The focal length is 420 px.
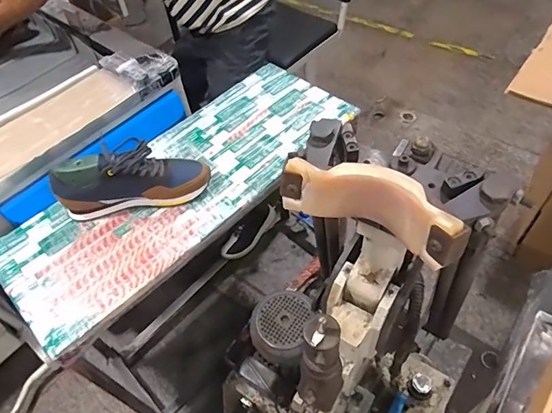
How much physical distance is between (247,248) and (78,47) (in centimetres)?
85.9

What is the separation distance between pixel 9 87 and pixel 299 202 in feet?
3.76

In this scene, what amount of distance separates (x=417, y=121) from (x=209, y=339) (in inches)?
54.86

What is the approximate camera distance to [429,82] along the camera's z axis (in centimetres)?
222.5

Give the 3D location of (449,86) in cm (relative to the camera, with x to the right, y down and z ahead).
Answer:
(91.4, -63.1, 219.7)

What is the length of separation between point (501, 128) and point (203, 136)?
1568 millimetres

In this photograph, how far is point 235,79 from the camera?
1.19m

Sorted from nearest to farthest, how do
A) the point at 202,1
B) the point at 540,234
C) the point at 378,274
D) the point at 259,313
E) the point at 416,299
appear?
the point at 378,274 → the point at 416,299 → the point at 259,313 → the point at 202,1 → the point at 540,234

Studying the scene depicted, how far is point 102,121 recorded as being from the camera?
1019 millimetres

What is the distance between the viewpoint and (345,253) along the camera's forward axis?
68.9cm

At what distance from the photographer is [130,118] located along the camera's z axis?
3.481 ft

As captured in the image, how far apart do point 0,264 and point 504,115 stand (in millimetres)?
2072

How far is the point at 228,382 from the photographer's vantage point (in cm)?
112.3

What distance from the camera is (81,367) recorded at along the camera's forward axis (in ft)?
2.73

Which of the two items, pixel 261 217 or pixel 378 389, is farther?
pixel 261 217

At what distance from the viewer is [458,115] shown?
6.792 ft

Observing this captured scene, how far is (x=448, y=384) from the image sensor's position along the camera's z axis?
105.1 centimetres

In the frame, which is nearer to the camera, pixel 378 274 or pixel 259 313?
pixel 378 274

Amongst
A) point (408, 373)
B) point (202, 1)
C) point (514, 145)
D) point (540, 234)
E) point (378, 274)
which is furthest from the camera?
point (514, 145)

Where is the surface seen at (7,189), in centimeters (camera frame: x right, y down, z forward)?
(-59.3, -3.8, 92.3)

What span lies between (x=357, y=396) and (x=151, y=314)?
882 millimetres

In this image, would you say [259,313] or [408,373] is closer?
[259,313]

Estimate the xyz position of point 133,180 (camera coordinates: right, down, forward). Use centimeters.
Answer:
(-28.4, -5.2, 83.2)
